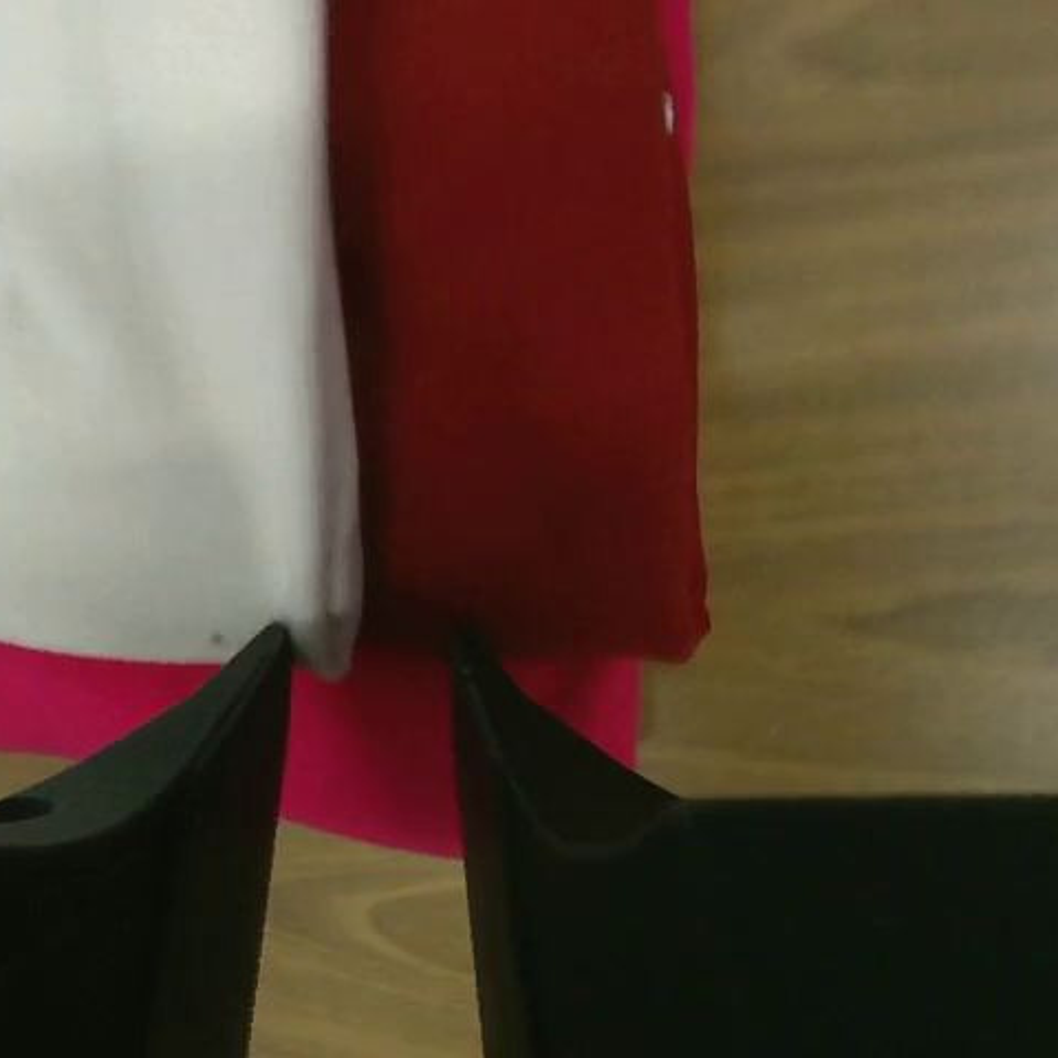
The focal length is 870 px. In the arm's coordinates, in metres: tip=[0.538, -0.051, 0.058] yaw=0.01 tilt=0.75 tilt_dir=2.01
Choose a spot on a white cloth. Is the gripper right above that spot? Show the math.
White cloth: at (23, 369)
Spot straight below the gripper: (402, 619)
Error right in the image: about -0.083 m
Error up in the image: about 0.047 m
Image right, in the arm's axes = (cos(yaw), sin(yaw)) = (cos(0.01), sin(0.01)) = (1.000, 0.010)
Image up, in the arm's axes = (-sin(yaw), cos(yaw)) = (-0.010, 1.000)
Move = error right * image right + error up * image up = -0.083 * (1.000, 0.010) + 0.047 * (-0.010, 1.000) = (-0.083, 0.046) m
Goal = tip + move = (0.538, -0.051) + (-0.083, 0.046) = (0.455, -0.005) m
Distance to move = sqrt((-0.083)^2 + 0.046^2) = 0.095 m
Lined up (within 0.02 m)? 0.095 >= 0.02, so no
